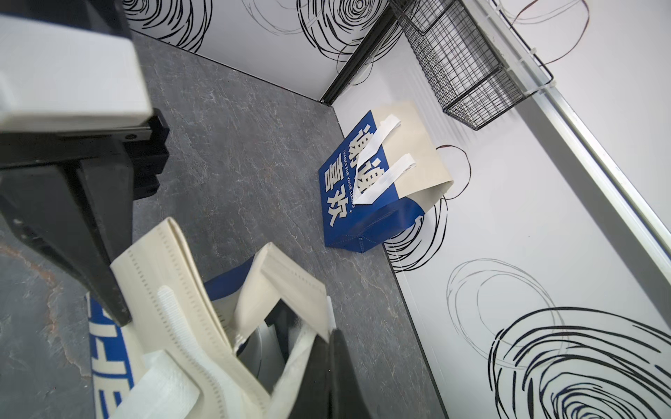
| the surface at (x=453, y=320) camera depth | 543 mm |
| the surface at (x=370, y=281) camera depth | 544 mm |
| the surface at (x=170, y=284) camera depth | 102 mm |
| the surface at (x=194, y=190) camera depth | 384 mm |
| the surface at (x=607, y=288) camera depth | 374 mm |
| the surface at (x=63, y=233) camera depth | 103 mm |
